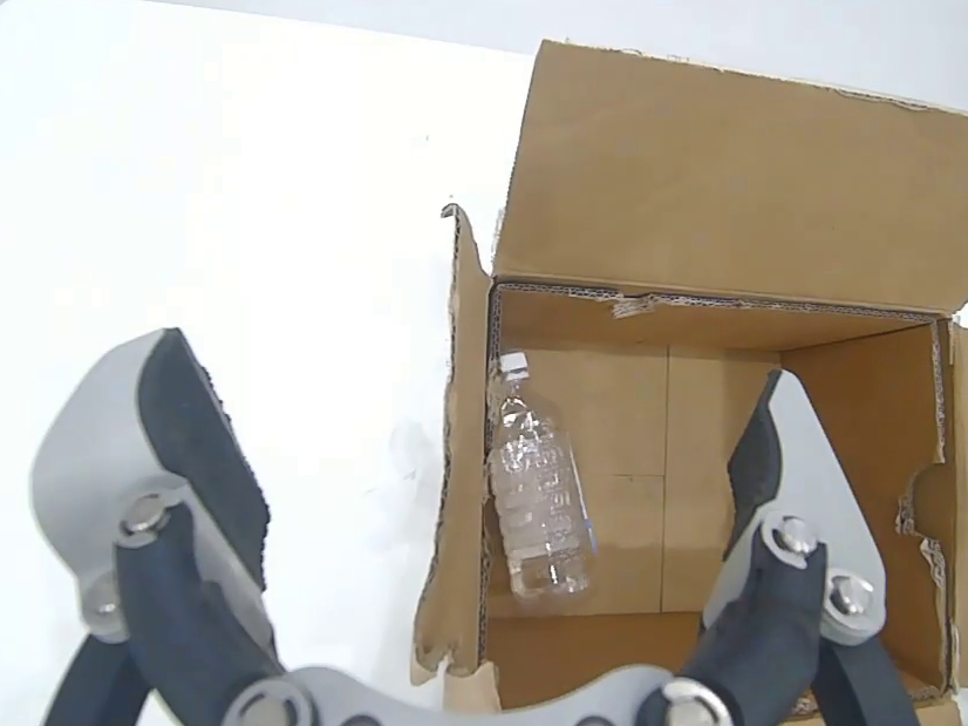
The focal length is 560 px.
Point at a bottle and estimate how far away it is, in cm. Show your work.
Position in the image: (532, 470)
Endpoints: (510, 352), (559, 597)
Size in pixels = sqrt((559 - 510)^2 + (597 - 352)^2) = 250 px
True size ≈ 19.1 cm
Depth = focal length * true size / size in pixels = 560 * 19.1 / 250 = 42.8 cm
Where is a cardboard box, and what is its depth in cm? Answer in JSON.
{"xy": [699, 229], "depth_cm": 28.6}
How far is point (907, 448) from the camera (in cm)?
36.5
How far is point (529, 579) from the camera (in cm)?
42.3
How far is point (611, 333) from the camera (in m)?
0.427
